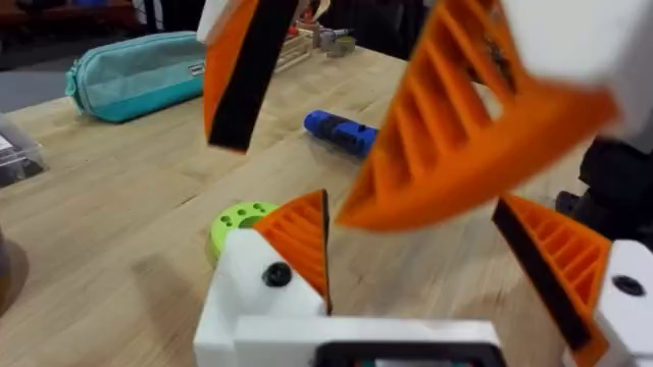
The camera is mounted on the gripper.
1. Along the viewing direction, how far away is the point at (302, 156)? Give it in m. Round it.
0.54 m.
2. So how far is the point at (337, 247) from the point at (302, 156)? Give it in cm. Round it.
18 cm.
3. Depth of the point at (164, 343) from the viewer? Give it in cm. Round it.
29 cm.
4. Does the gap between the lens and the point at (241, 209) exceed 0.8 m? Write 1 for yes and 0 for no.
0
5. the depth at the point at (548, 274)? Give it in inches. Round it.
4 in.
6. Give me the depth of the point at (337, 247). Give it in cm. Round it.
40 cm.
